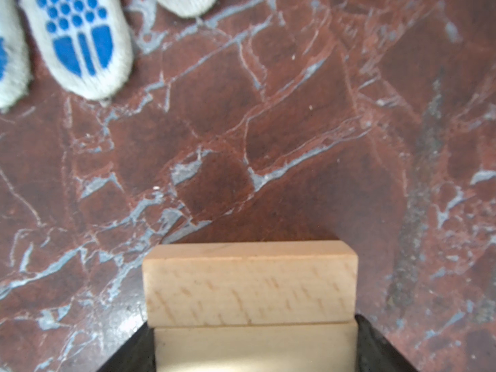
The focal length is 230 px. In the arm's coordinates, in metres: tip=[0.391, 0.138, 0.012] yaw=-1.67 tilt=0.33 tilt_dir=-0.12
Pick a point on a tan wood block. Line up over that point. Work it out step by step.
Tan wood block: at (272, 282)
Where the gripper would land: (251, 325)
Gap right in the image ≈ 0.008 m
Gap up in the image ≈ 0.025 m
Image right, in the arm's axes = (cos(yaw), sin(yaw)) = (cos(-1.67), sin(-1.67)) = (-0.099, -0.995)
Image up, in the arm's axes = (-sin(yaw), cos(yaw)) = (0.995, -0.099)
Move = gap right × image right + gap up × image up = 0.008 × (-0.099, -0.995) + 0.025 × (0.995, -0.099) = (0.024, -0.010) m
Goal = tip + move = (0.391, 0.138) + (0.024, -0.010) = (0.415, 0.128) m
Length of the move = √(0.024² + (-0.010)²) = 0.026 m
Lined up before the move (within 0.02 m)? 0.026 ≥ 0.02, so no
